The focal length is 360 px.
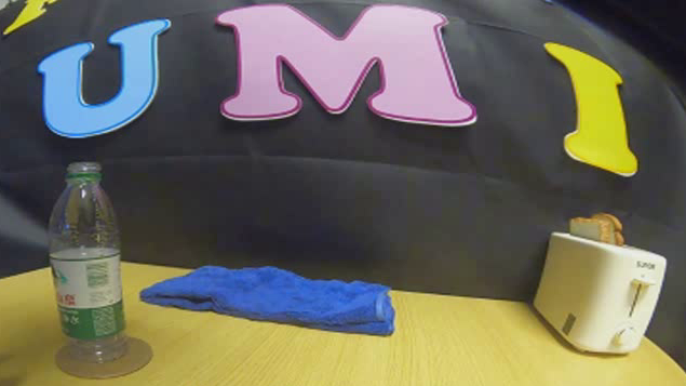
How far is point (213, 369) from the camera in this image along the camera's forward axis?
0.27 m

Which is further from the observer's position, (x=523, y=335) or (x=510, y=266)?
(x=510, y=266)

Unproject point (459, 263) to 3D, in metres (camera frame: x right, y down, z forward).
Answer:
(0.211, 0.125, 0.576)

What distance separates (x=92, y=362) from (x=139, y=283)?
306 mm

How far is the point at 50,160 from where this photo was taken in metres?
0.62

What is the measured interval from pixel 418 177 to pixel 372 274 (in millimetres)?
207

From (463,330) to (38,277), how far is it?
80.4cm

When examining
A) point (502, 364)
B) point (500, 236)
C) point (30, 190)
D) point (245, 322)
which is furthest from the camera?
point (30, 190)

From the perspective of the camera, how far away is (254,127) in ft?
1.91

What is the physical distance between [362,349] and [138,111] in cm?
63.0

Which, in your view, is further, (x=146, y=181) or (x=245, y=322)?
(x=146, y=181)

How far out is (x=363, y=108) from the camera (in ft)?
1.85

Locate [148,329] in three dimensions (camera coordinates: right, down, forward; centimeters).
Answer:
(-23.3, 18.3, 33.5)

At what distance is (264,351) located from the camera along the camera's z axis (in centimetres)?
31.9

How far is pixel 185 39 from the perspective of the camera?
580mm

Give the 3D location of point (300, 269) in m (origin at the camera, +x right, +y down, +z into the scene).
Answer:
(-0.075, 0.158, 0.607)

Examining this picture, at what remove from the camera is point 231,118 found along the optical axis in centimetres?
58.2

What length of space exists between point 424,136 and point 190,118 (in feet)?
1.35

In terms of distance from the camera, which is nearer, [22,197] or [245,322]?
[245,322]

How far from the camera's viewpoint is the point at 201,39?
0.58m

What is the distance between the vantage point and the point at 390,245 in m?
0.59

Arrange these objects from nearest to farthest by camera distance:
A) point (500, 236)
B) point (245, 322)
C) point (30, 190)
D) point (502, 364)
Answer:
point (502, 364) < point (245, 322) < point (500, 236) < point (30, 190)

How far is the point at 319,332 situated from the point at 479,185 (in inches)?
14.74
